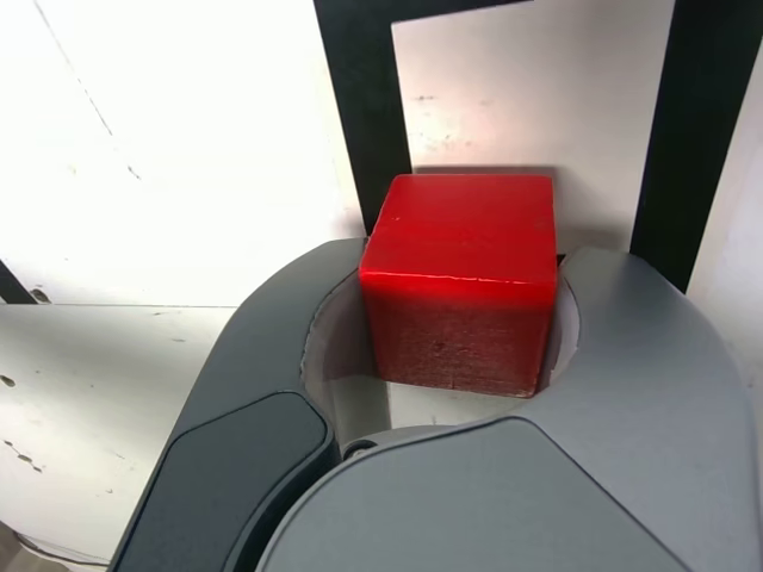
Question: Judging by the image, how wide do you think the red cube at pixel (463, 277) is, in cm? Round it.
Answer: 4cm.

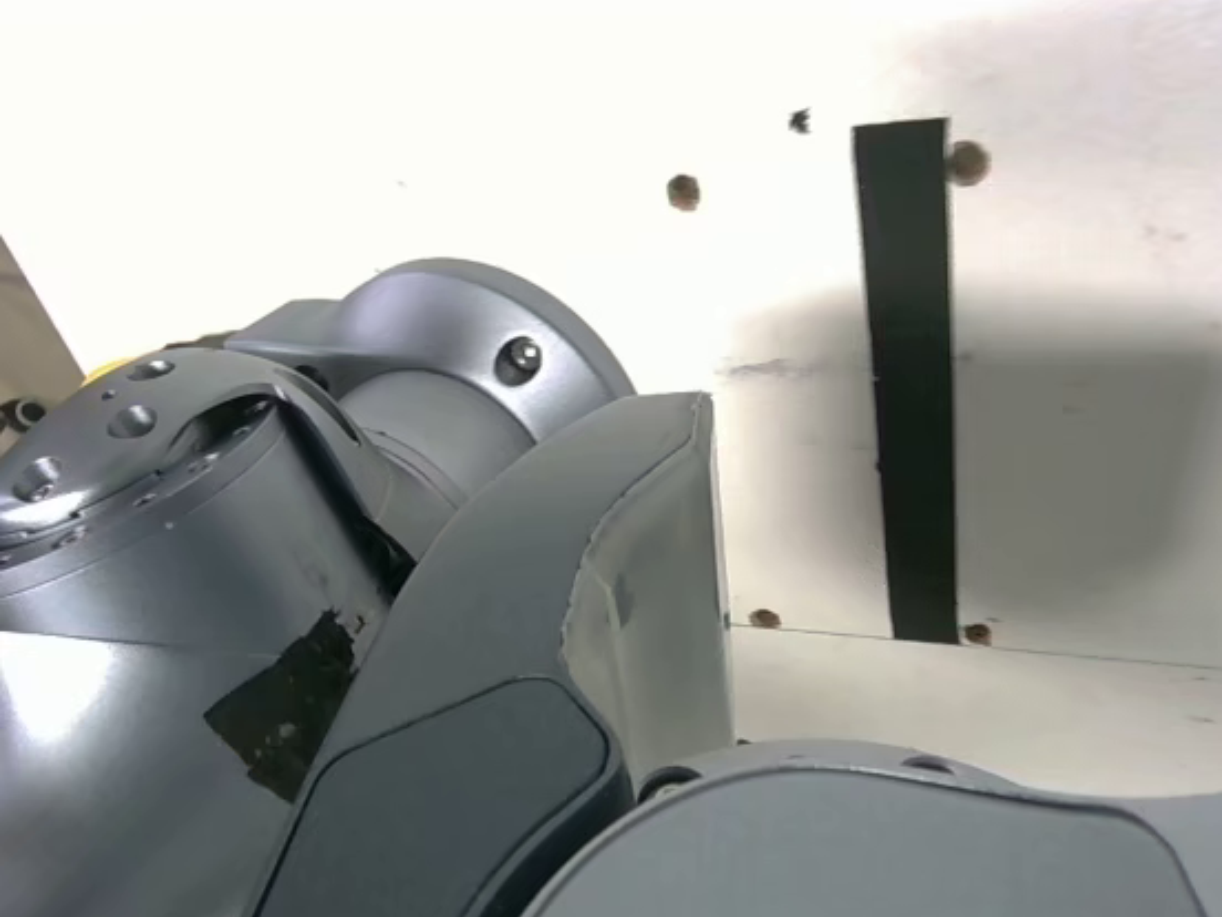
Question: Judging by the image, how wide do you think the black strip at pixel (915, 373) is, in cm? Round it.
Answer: 2cm.

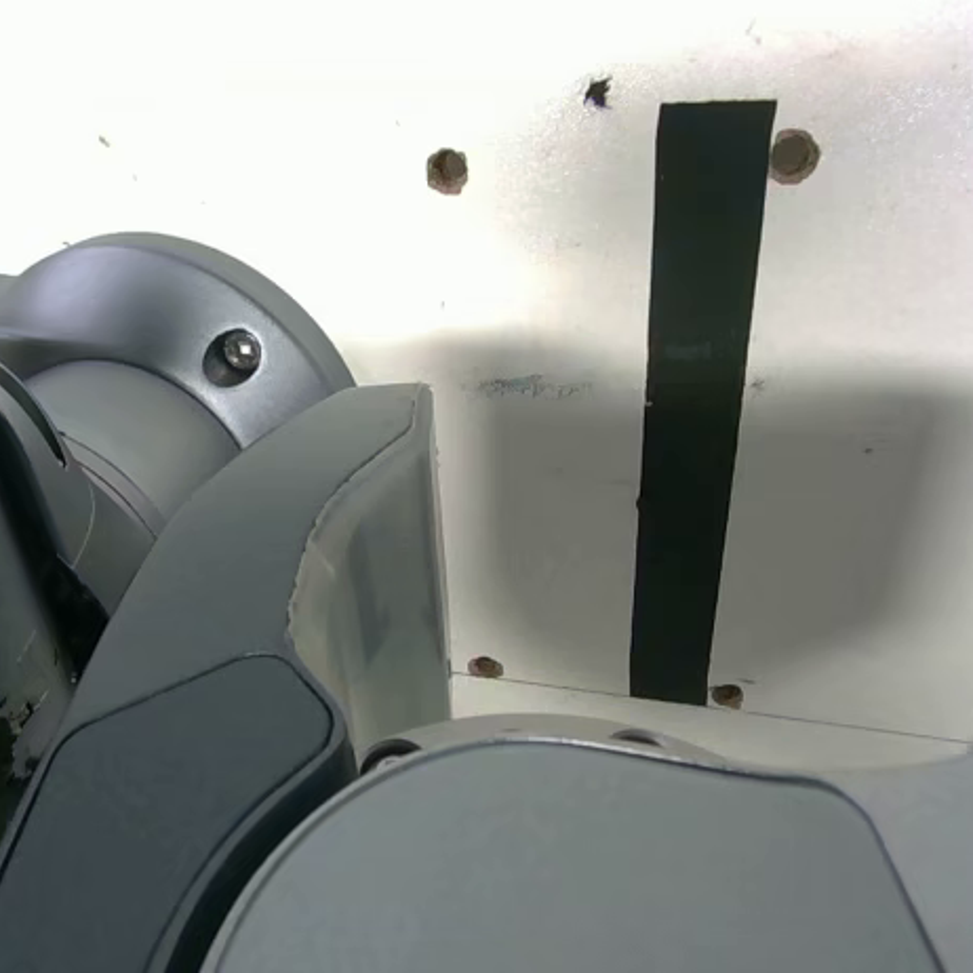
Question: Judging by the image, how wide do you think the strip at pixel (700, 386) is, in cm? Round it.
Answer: 2cm.

